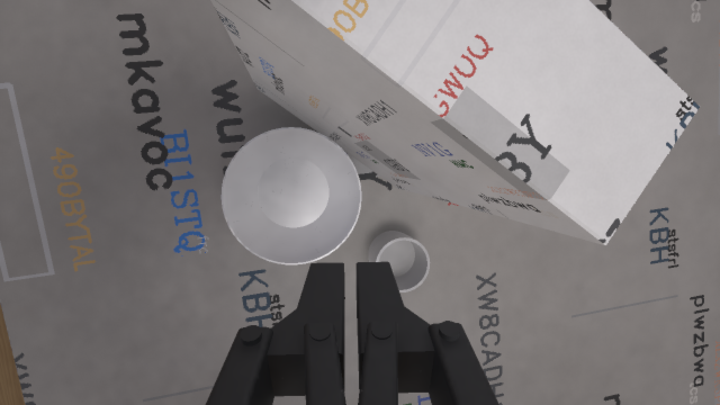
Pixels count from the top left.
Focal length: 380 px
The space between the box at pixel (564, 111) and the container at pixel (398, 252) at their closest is 3.6cm.
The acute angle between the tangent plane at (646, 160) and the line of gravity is 90 deg.
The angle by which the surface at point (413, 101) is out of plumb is 1 deg.
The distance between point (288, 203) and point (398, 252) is 10.2cm.
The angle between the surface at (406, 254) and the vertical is 90 deg.
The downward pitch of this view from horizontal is 78 deg.
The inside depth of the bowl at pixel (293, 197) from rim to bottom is 3.8cm.
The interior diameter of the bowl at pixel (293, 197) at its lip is 9.6cm.
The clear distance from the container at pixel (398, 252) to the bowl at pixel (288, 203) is 2.9cm.
